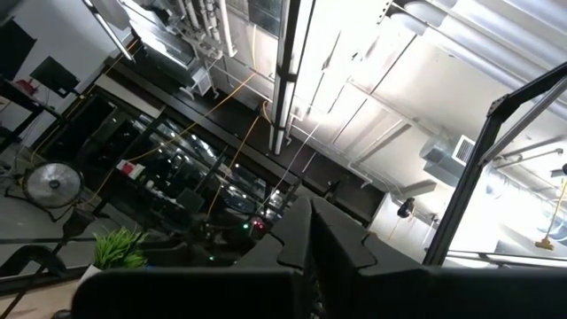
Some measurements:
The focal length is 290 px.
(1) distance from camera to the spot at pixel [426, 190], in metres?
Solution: 3.295 metres.
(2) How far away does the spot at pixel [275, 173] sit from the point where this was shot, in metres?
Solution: 4.430 metres.
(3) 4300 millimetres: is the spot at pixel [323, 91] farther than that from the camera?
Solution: No.
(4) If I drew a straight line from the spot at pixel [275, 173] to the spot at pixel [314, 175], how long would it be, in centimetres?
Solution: 59.8 centimetres.
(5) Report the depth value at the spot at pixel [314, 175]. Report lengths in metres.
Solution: 4.412 metres.
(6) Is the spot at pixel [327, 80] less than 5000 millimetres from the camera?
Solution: Yes.
